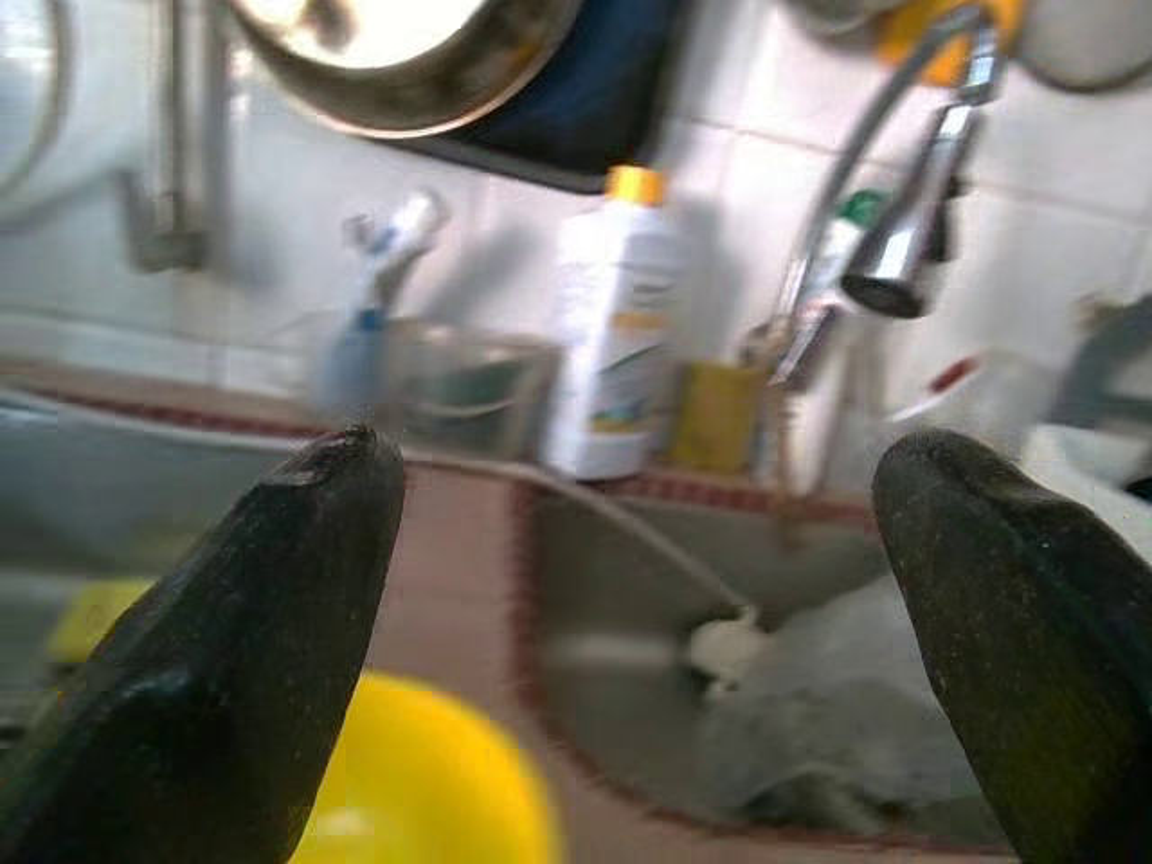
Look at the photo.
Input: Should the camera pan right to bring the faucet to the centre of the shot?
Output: yes
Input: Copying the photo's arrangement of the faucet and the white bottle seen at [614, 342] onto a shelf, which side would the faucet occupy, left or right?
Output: right
